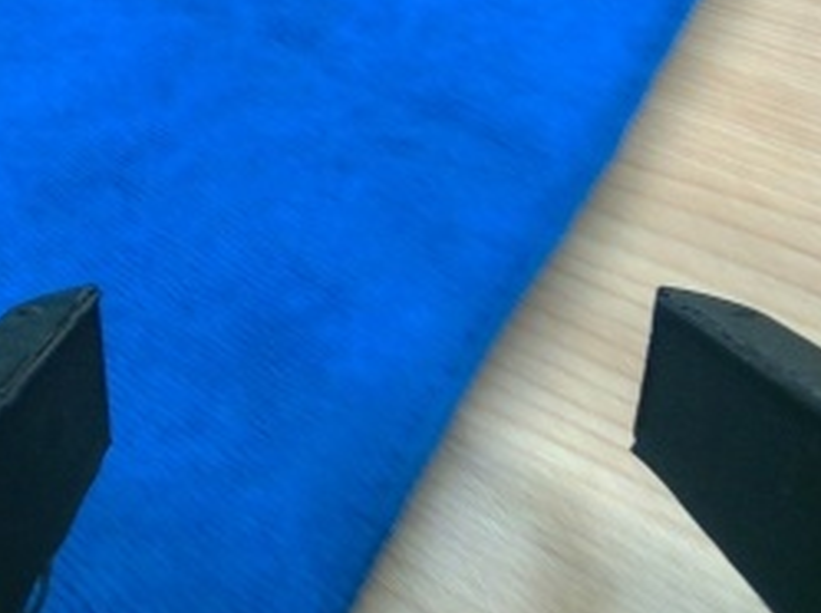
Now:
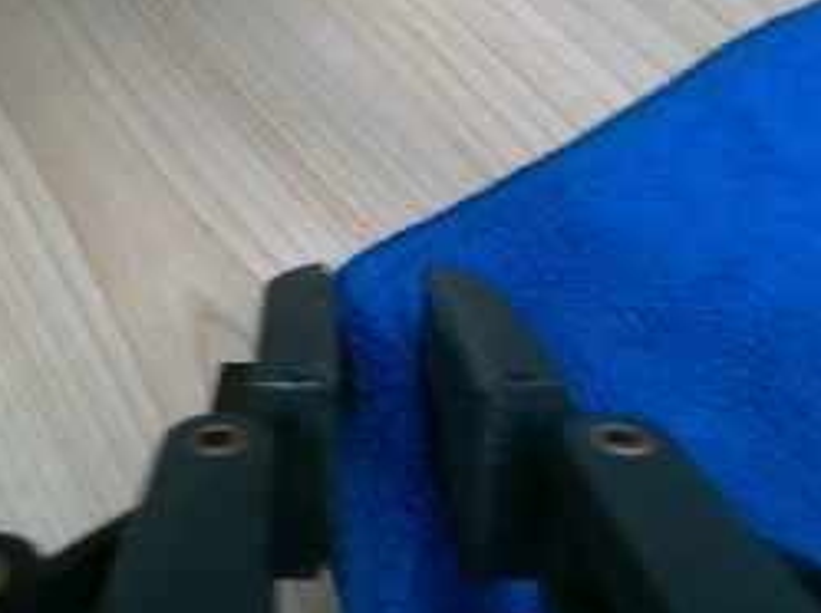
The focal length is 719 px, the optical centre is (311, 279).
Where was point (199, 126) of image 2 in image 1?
out of view
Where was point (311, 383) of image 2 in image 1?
on the gripper
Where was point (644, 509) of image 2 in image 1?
on the gripper
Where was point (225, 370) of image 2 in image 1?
on the gripper
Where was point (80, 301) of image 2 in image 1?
out of view
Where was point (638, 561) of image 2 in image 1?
on the gripper
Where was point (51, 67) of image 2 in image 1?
out of view
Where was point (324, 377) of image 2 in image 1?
on the gripper
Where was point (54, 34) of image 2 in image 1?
out of view
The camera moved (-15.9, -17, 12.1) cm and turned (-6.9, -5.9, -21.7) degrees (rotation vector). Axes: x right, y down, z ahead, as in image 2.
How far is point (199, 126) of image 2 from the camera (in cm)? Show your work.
In image 1: out of view, so can't triangulate
Estimated depth ≈ 13.8 cm
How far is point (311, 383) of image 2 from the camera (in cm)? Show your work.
In image 1: it moves with the camera, so can't triangulate
Estimated depth ≈ 7.2 cm
